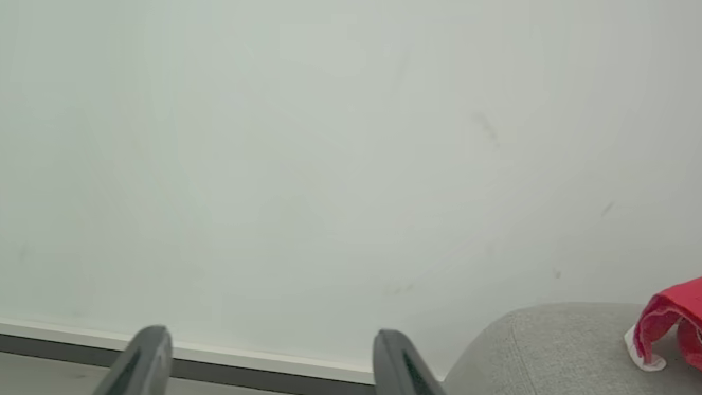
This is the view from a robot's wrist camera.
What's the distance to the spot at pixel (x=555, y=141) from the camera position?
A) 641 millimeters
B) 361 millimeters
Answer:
A)
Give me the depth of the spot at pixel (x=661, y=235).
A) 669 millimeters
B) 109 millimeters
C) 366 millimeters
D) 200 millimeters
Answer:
A)
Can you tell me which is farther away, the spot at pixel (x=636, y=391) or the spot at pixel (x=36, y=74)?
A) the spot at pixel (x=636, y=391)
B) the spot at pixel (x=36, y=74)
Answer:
B)
